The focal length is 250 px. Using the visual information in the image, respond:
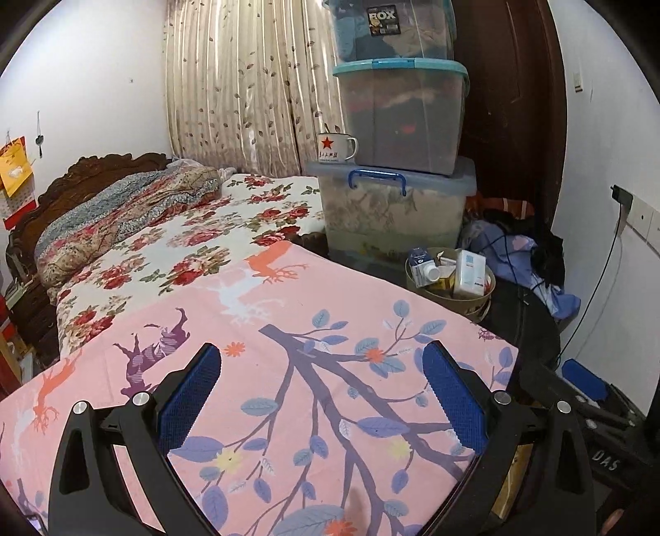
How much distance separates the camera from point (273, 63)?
3.574 ft

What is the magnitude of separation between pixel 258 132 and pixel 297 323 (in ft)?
4.979

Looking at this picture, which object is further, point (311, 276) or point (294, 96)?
point (294, 96)

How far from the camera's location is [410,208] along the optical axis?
591mm

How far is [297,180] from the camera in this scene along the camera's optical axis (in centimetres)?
134.7

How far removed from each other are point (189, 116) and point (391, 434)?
2.409 meters

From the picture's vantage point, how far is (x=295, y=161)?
4.705ft

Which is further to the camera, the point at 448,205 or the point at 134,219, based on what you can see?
the point at 134,219

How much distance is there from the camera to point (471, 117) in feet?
3.334

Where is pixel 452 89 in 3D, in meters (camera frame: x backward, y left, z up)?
(-0.425, -0.312, 0.452)

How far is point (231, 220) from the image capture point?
1077 millimetres

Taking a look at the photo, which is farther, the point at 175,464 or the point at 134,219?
the point at 134,219

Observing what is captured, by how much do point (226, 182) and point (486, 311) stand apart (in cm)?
161.0

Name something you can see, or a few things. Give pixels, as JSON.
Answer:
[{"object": "top storage box", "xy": [387, 29]}]

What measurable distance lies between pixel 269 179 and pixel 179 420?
1.652 metres

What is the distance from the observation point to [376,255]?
73.3 centimetres

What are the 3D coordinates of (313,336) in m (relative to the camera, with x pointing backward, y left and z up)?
(-0.370, 0.015, -0.089)

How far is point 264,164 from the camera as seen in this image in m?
1.579
